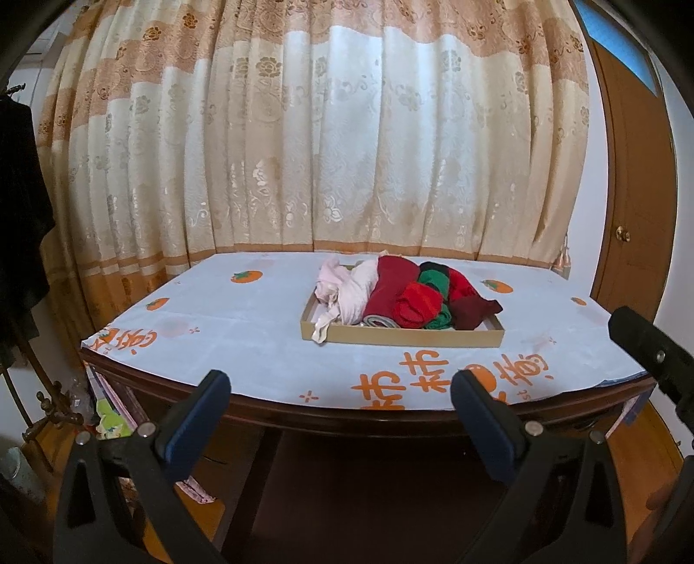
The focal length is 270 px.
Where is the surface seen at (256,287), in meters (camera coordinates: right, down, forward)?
(-0.179, -0.020, 0.558)

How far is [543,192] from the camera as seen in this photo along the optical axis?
0.592 metres

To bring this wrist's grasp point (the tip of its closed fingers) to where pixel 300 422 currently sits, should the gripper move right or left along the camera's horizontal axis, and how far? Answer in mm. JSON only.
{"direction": "left", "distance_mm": 42}

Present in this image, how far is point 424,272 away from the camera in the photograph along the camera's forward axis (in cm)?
45.4

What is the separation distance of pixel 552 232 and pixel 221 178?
1066mm

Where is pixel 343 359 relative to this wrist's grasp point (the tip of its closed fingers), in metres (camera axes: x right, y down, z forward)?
(0.005, 0.048, 0.212)

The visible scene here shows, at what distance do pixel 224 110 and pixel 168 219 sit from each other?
1.289 ft

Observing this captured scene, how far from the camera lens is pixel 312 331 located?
1.227 ft

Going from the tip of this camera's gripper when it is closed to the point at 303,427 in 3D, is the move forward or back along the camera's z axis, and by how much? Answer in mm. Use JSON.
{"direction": "forward", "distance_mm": 137}

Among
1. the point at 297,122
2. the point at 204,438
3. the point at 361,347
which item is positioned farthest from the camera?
the point at 297,122

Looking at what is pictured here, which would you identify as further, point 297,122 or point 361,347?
point 297,122

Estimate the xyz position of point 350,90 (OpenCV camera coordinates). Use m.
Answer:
(0.030, -0.556, 0.559)

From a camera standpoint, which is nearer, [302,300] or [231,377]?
[231,377]

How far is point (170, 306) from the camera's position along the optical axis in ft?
1.541

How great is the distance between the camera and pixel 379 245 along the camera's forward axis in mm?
771

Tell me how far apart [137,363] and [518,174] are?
3.211 ft

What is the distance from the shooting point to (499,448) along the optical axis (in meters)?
0.061

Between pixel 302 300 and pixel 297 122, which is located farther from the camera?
pixel 297 122

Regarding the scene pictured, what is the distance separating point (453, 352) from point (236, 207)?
71.3cm

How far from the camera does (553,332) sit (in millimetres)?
365

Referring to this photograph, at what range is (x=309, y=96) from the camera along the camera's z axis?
1.890 ft

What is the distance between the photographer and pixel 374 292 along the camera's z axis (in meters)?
0.402

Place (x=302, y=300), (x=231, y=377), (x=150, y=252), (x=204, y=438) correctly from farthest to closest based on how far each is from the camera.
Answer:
(x=150, y=252), (x=302, y=300), (x=231, y=377), (x=204, y=438)

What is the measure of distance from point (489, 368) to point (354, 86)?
729 millimetres

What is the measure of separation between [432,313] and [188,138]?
2.747 ft

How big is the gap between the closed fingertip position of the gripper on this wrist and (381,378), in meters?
0.194

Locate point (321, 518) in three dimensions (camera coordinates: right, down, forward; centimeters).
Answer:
(-2.3, 28.8, 25.5)
